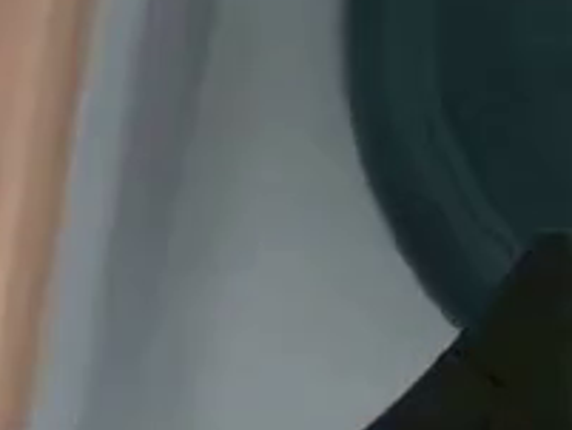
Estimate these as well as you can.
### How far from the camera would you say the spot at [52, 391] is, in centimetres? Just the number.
20.9

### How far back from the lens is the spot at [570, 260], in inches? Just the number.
3.6

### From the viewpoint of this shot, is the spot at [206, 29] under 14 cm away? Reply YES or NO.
NO.

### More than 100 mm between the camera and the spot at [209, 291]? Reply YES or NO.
YES.

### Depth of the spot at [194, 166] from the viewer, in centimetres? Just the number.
21.4

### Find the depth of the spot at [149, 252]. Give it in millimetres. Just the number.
211

